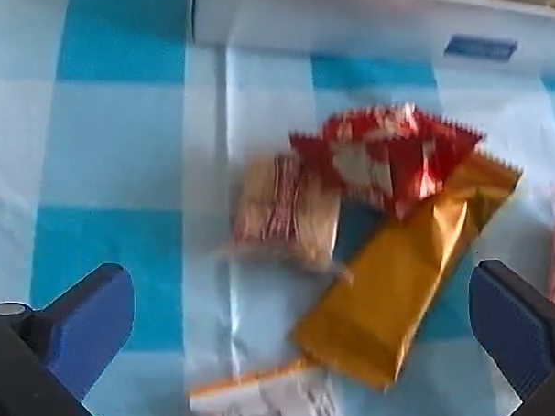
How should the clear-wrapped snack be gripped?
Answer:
Gently, to avoid crushing it
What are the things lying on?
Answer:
A checked tablecloth
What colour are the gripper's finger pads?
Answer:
Dark blue
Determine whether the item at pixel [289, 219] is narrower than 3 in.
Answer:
yes
